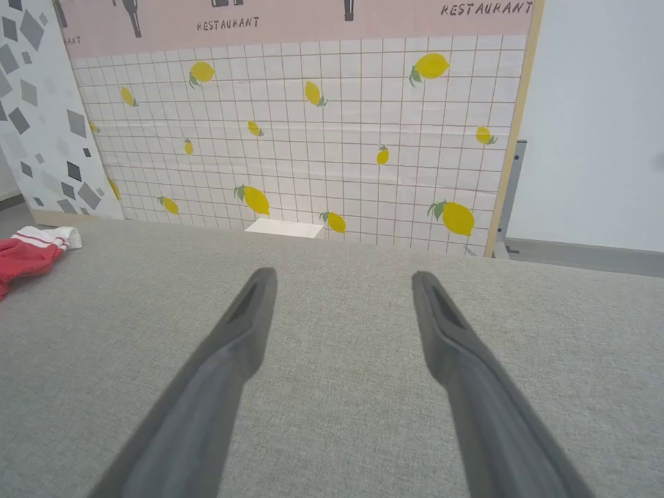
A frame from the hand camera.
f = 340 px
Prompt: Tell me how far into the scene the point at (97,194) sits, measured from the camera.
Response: 122.4 cm

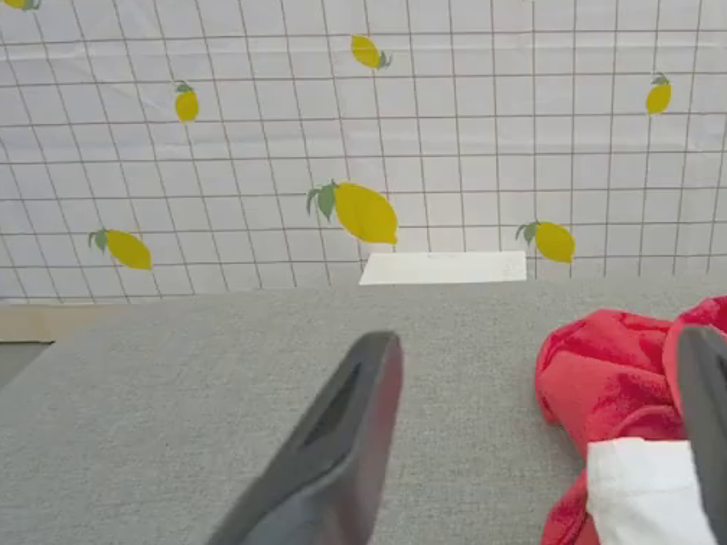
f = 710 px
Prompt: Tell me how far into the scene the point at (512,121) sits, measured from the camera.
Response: 86.7 cm

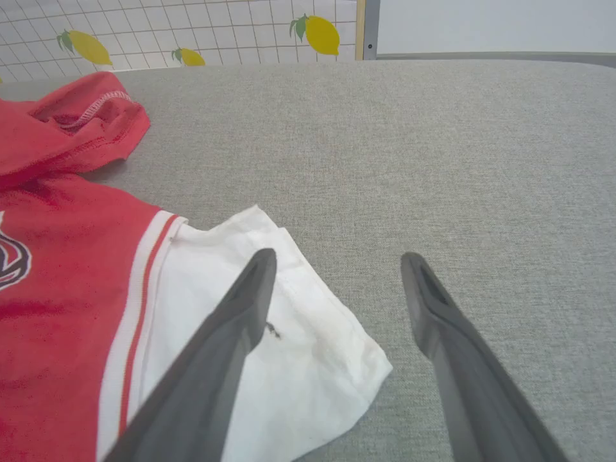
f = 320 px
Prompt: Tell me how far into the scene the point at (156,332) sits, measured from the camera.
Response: 15.4 cm

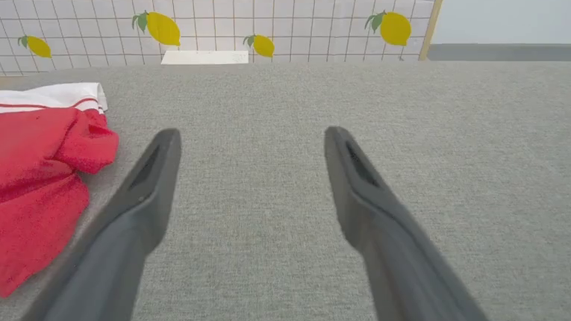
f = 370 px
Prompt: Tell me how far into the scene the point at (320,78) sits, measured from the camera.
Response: 40.5 cm

